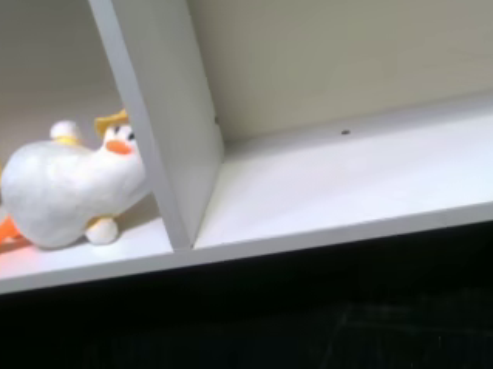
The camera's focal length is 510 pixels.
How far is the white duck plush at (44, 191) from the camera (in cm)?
36.2
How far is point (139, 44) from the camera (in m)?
0.289
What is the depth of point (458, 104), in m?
0.452
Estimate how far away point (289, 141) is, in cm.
46.2
